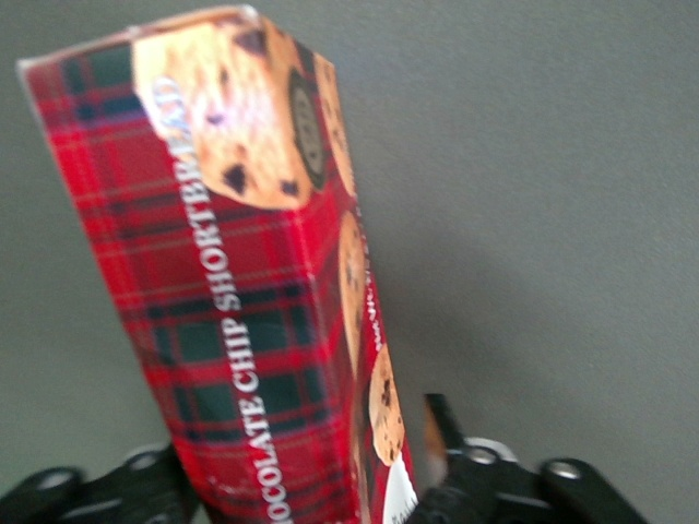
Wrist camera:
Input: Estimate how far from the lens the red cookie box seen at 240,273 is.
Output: 2.9 inches
